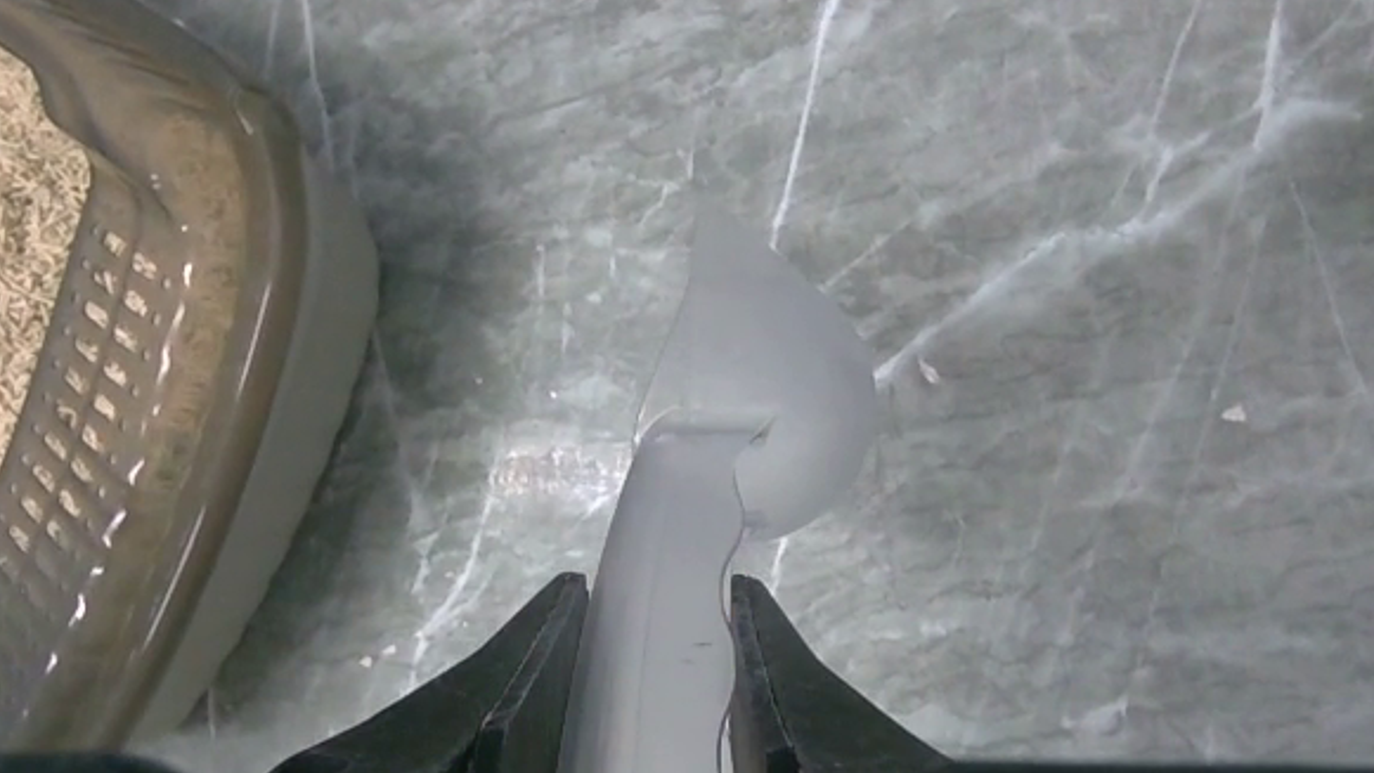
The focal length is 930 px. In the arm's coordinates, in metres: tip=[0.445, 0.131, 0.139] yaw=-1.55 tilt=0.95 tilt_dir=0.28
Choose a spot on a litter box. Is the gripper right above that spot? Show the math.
Litter box: at (214, 310)
Where the gripper would land: (658, 599)
Gap right in the image ≈ -0.142 m
Gap up in the image ≈ 0.067 m
Image right, in the arm's axes = (cos(yaw), sin(yaw)) = (cos(-1.55), sin(-1.55)) = (0.021, -1.000)
Image up, in the arm's axes = (-sin(yaw), cos(yaw)) = (1.000, 0.021)
Move = gap right × image right + gap up × image up = -0.142 × (0.021, -1.000) + 0.067 × (1.000, 0.021) = (0.064, 0.143) m
Target = tip + move = (0.445, 0.131) + (0.064, 0.143) = (0.509, 0.274) m
Length of the move = √(0.064² + 0.143²) = 0.157 m
Lined up (within 0.02 m)? 0.157 ≥ 0.02, so no
